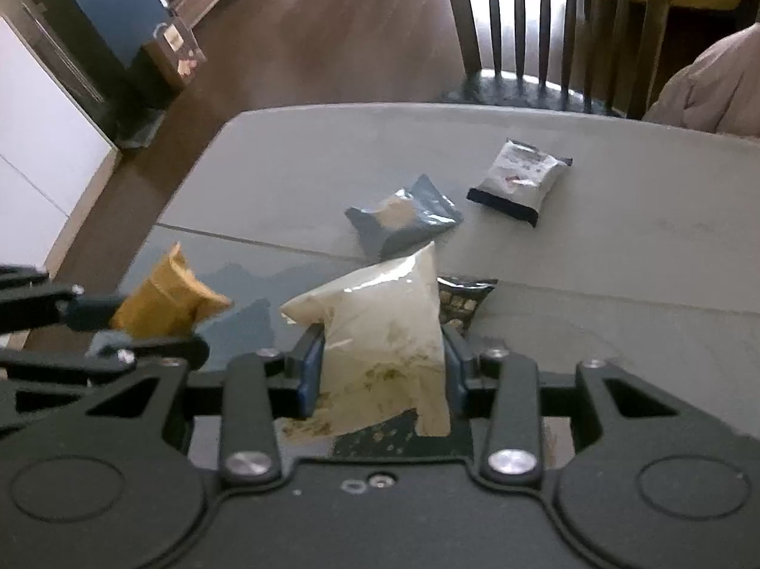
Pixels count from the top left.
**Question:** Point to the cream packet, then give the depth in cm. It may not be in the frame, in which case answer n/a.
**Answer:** x=387, y=332, 12.9 centimetres

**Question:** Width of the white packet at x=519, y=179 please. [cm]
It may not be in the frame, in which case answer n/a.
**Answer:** Roughly 5.5 centimetres.

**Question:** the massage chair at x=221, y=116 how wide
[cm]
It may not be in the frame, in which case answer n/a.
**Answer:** n/a

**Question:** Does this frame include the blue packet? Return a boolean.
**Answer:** True

